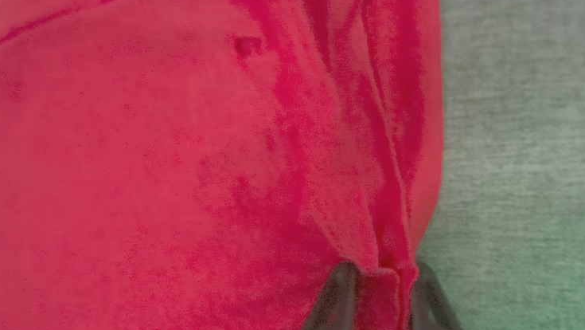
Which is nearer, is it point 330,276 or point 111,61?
point 330,276

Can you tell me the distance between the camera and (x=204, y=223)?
0.108 meters

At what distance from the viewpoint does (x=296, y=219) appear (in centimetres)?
9.8

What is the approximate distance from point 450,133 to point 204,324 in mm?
79

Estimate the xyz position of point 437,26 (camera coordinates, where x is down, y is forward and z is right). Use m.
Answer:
(-0.032, 0.090, 0.033)

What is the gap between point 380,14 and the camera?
0.092 m

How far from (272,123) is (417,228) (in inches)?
1.71

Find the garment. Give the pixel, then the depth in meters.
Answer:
[106,198], 0.119 meters

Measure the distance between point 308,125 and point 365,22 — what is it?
0.027 m

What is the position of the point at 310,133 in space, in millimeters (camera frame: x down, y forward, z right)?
(-7, 96, 4)

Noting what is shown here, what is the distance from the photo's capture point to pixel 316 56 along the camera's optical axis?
0.096m

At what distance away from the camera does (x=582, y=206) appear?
0.249 ft

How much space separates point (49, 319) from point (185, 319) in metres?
0.044

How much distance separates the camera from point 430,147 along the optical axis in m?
0.088

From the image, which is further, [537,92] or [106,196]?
[106,196]

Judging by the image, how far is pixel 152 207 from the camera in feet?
0.372

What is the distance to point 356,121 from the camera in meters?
0.092
